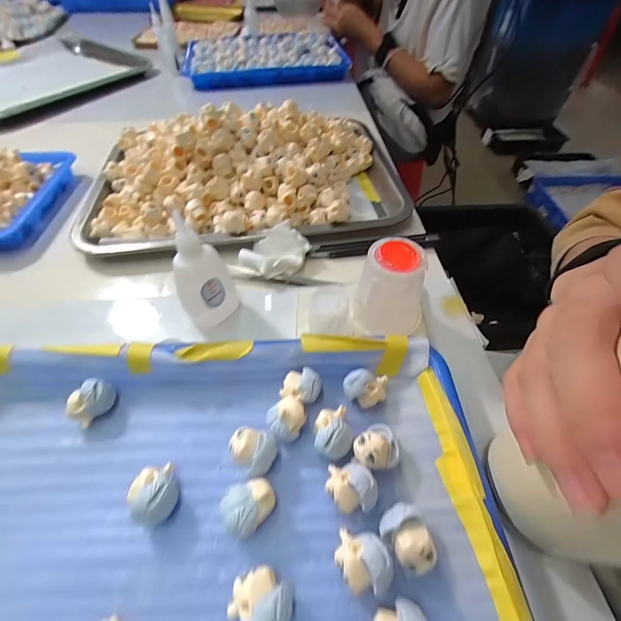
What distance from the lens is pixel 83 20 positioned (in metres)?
0.89

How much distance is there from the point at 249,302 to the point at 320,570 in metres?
0.19

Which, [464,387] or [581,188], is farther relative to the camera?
[581,188]

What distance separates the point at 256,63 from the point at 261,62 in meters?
0.02

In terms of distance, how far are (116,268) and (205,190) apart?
116 millimetres

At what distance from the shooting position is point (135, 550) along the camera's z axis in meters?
0.16

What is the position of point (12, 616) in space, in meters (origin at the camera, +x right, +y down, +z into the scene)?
(-0.142, 0.145, 0.148)

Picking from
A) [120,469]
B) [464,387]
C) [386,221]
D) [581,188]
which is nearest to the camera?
[120,469]

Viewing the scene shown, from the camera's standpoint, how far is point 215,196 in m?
0.32

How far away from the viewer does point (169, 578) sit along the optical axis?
0.16 metres

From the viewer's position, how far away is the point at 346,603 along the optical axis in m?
0.15

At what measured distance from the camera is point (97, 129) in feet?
1.81

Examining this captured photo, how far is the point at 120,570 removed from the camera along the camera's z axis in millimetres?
158

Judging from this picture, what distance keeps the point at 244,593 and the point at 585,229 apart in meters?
0.38

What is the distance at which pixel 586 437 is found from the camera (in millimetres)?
92

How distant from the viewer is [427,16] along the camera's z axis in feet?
2.30

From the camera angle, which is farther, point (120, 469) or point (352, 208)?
point (352, 208)

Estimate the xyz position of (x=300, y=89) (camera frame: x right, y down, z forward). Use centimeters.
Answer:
(-1.9, -44.6, 62.9)

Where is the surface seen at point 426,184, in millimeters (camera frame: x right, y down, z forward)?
(408, -443, 1100)

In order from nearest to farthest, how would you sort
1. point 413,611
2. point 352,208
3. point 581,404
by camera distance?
point 581,404, point 413,611, point 352,208

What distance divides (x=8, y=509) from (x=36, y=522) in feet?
0.07

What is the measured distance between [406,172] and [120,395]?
1.02 m

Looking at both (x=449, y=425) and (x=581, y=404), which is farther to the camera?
(x=449, y=425)
